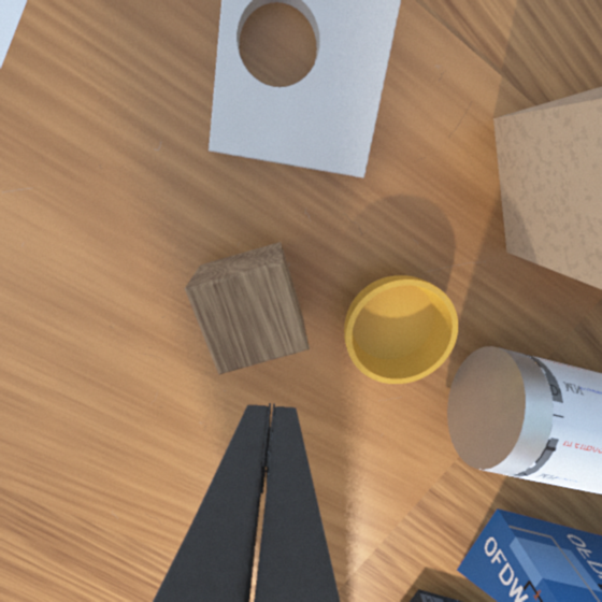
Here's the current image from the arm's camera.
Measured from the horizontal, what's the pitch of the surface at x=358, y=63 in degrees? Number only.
0
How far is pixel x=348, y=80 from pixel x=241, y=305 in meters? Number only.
0.113
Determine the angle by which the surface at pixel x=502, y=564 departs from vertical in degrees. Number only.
0
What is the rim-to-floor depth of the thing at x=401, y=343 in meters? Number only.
0.018
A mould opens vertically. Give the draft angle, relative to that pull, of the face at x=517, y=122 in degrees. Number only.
0
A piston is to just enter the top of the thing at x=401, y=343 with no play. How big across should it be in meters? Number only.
0.055
